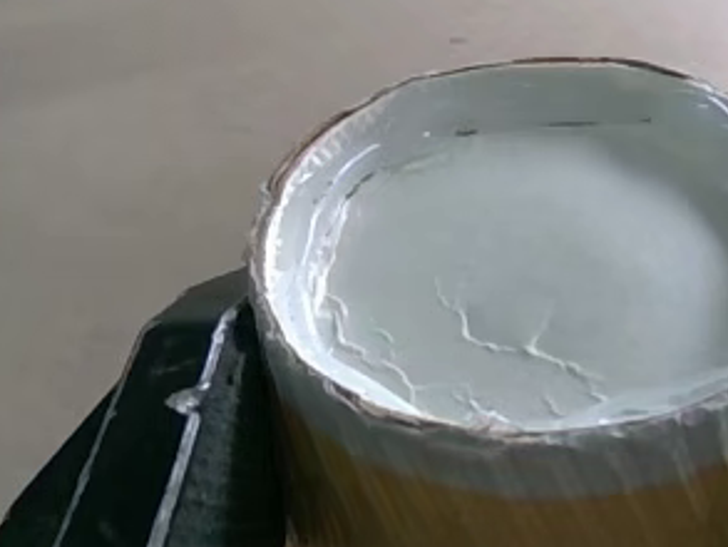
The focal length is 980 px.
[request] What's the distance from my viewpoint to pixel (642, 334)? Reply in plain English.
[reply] 0.075 metres from the camera.
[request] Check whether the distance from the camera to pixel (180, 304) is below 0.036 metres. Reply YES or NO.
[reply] NO
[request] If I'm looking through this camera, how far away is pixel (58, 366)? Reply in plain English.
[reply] I'd estimate 0.235 metres.
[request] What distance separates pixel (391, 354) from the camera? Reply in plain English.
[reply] Pixel (391, 354) sits about 0.076 metres away.
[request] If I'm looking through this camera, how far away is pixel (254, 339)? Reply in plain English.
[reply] 0.086 metres.
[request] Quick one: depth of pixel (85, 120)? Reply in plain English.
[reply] 0.344 metres.
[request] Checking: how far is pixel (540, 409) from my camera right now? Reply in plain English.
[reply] 0.072 metres from the camera.
